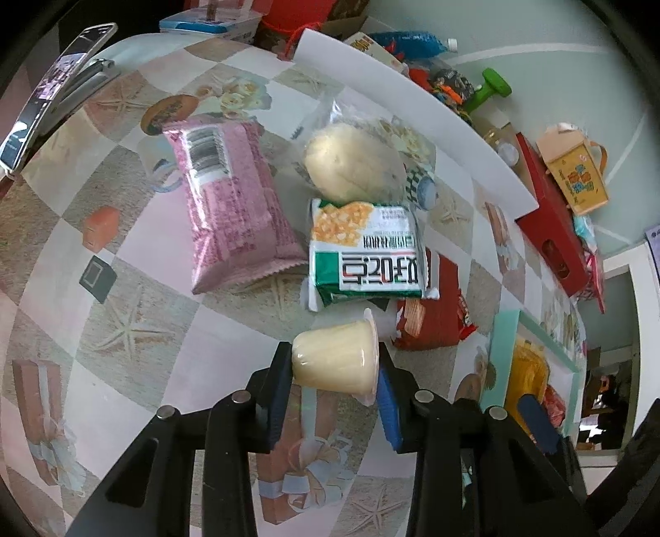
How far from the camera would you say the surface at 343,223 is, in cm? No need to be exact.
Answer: 14
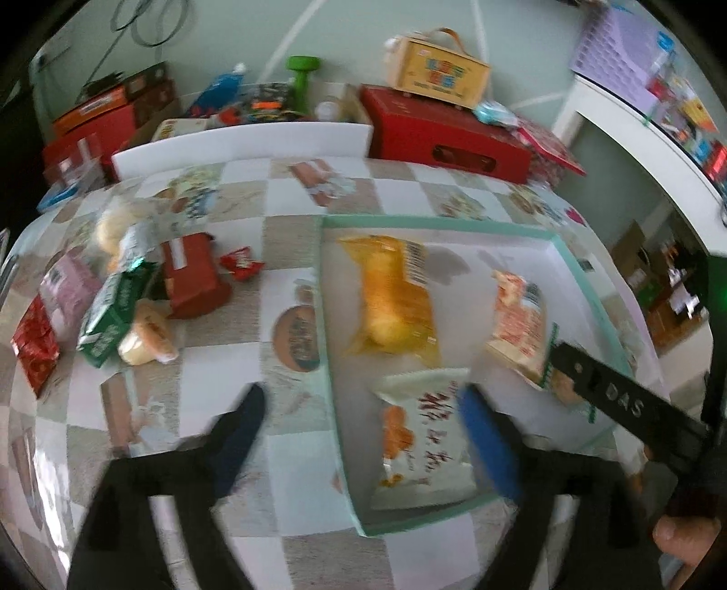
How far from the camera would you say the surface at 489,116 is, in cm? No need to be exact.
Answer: 45
